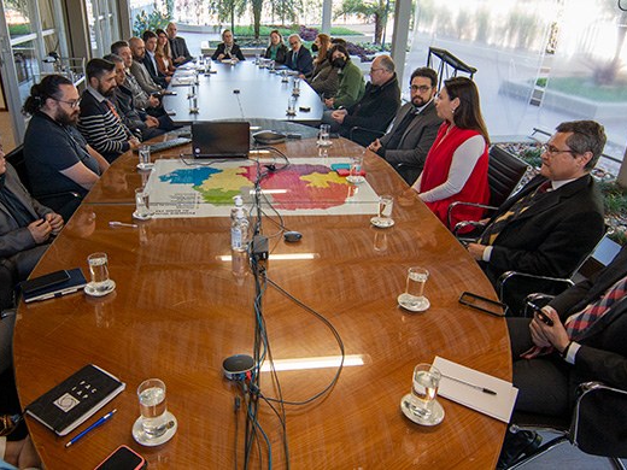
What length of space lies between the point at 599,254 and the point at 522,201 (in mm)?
1367

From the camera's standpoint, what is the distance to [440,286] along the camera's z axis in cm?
181

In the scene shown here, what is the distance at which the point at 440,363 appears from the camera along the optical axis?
1.40m

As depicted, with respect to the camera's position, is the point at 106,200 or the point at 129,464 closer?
the point at 129,464

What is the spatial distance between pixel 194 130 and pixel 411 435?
90.5 inches

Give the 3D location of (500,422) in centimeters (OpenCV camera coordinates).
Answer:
(43, 44, 124)

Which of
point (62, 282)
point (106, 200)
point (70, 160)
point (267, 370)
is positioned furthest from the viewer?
point (70, 160)

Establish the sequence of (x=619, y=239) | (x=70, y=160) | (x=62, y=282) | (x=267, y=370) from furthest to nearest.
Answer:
(x=619, y=239), (x=70, y=160), (x=62, y=282), (x=267, y=370)

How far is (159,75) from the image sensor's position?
750 centimetres

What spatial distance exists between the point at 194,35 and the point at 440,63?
781cm

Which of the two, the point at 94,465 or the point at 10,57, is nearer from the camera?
the point at 94,465

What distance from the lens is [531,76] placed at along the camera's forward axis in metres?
5.42

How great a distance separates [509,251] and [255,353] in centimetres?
152

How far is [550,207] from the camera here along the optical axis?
2342mm

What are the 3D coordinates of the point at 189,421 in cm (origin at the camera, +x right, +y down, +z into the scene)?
(-29, 43, 114)

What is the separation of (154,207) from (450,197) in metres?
1.72

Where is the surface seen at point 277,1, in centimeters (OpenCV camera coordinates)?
(-77, -493, 1056)

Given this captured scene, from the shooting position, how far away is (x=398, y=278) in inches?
71.9

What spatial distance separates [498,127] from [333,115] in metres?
2.16

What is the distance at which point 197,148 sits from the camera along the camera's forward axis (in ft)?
9.94

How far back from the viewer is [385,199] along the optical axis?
2255 mm

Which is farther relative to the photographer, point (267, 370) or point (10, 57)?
point (10, 57)

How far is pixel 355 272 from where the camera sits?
1.84m
